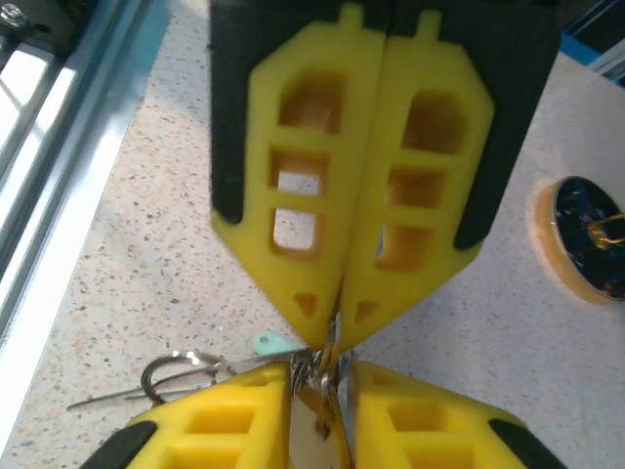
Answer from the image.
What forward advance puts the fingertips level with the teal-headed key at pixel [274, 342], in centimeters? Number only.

14.4

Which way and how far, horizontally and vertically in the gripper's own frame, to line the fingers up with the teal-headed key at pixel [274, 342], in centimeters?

left: 3.0 / down: 11.5

